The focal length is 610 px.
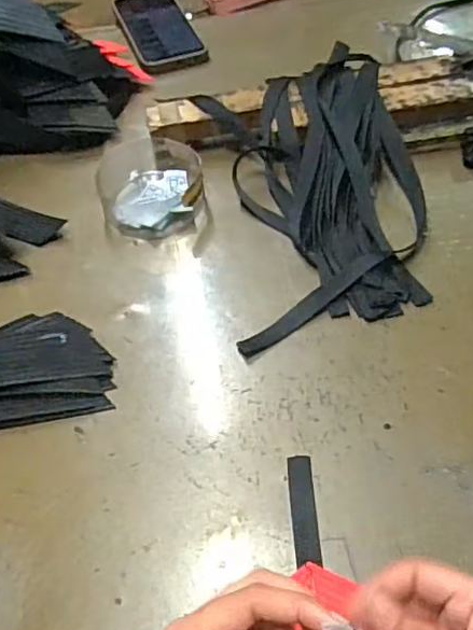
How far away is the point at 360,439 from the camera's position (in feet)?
1.429

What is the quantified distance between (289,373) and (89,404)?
15.6 cm

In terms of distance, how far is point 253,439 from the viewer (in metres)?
0.443

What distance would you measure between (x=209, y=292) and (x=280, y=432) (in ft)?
0.486

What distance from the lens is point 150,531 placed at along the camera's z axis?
0.409 metres

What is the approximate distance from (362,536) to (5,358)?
30.1 cm

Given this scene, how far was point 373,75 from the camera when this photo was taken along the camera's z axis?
2.111 feet

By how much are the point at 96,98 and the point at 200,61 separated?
0.514 ft

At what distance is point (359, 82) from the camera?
630mm

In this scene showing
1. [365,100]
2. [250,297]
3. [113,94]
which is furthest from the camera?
[113,94]

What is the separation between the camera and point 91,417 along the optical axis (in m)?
0.467

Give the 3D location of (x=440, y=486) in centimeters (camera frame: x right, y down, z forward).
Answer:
(14.2, 11.9, 40.9)

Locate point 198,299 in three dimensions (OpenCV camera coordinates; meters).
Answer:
(-0.032, -0.012, 0.528)

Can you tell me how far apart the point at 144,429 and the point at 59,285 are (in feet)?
0.545

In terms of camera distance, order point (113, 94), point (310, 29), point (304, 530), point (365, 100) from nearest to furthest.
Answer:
point (304, 530), point (365, 100), point (113, 94), point (310, 29)

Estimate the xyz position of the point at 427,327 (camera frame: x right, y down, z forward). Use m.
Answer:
(0.158, 0.011, 0.496)

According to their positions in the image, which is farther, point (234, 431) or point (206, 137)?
point (206, 137)

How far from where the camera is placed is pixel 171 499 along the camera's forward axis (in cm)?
42.2

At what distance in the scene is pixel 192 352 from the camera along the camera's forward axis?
49.5 cm

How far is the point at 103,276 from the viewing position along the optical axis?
0.556m

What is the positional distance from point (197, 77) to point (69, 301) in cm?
34.6

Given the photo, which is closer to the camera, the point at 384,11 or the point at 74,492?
the point at 74,492
